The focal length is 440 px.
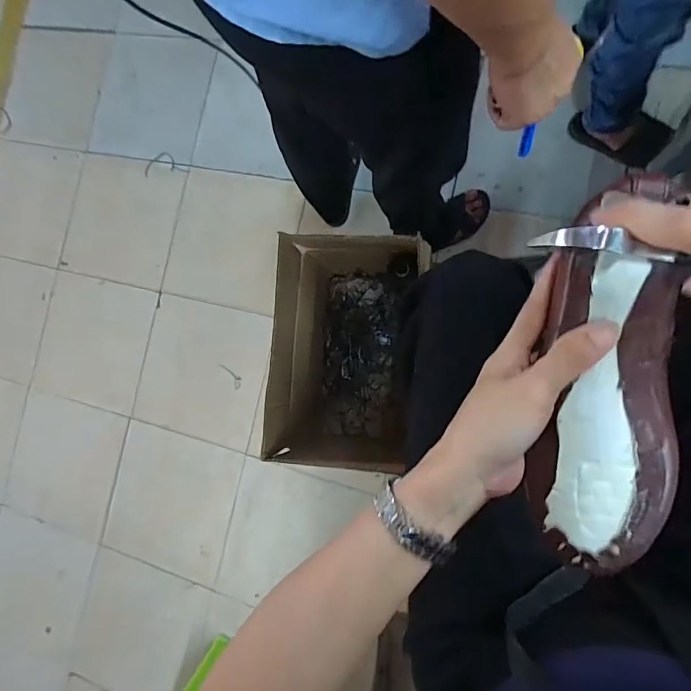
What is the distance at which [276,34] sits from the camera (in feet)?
1.159

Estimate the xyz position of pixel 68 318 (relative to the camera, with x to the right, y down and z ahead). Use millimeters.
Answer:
(-894, -89, 1406)

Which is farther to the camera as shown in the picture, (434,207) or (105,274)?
(105,274)

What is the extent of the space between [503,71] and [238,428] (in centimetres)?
112.3

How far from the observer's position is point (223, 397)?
129.1 centimetres

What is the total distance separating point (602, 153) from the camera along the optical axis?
3.486ft

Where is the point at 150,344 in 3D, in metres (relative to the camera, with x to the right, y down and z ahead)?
(-0.617, -0.003, 1.383)

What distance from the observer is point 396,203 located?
835mm

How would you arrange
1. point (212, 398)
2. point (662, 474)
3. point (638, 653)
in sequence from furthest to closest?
point (212, 398) → point (638, 653) → point (662, 474)

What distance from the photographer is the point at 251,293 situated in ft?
4.503

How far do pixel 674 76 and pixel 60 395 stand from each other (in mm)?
1882

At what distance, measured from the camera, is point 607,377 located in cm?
25.1

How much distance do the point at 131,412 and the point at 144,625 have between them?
0.650 m

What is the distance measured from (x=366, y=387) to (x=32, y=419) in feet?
3.350

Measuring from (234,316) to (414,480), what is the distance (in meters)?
1.259

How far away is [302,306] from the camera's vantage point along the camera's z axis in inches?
40.35

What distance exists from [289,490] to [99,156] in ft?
3.962

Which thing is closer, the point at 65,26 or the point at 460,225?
the point at 460,225

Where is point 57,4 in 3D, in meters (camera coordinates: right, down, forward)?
(-0.898, -1.062, 1.359)

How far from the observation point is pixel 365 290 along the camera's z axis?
116.2cm

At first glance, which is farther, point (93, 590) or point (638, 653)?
point (93, 590)

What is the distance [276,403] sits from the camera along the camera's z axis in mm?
881

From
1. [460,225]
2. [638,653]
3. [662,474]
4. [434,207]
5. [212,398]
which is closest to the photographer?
[662,474]
